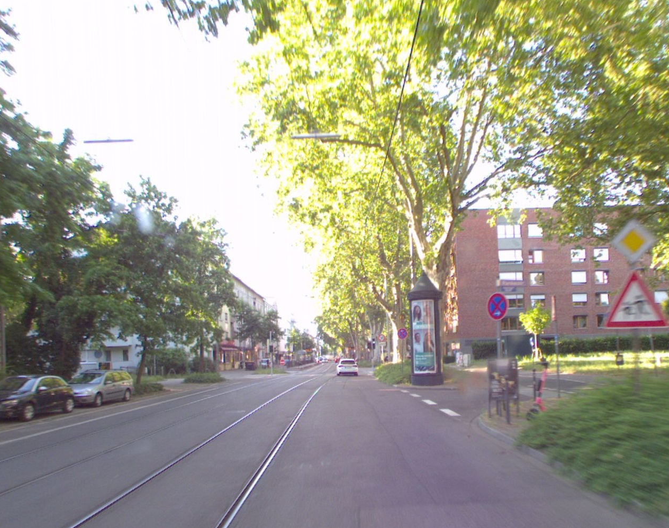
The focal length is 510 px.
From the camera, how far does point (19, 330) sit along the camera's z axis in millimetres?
28967

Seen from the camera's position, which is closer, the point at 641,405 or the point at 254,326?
the point at 641,405

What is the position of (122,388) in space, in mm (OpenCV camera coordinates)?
(-9460, 5524, 22504)

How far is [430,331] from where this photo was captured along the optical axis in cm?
2370

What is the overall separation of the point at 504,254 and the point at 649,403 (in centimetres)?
6773

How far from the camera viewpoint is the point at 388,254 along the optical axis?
4997cm

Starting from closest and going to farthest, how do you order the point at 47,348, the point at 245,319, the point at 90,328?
the point at 47,348, the point at 90,328, the point at 245,319

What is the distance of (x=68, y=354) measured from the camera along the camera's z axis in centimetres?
3054

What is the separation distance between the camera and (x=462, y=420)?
1095 cm

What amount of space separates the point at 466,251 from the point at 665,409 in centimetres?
6682

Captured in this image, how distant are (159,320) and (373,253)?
21.9 meters

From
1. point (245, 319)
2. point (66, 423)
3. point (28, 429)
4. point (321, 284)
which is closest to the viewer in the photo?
point (28, 429)

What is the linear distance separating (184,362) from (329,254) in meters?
25.7

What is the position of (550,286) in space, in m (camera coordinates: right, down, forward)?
(29.09, 3.15, 68.95)

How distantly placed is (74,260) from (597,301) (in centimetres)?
6420

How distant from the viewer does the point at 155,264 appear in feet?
93.3

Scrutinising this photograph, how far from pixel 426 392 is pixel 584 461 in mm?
14689

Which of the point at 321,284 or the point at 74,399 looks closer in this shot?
the point at 74,399

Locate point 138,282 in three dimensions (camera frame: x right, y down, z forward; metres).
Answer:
(-11.53, 1.22, 30.78)

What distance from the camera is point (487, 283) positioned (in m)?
69.5

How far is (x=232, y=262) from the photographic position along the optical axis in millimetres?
43585

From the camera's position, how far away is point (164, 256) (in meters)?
27.6

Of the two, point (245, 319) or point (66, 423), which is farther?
point (245, 319)
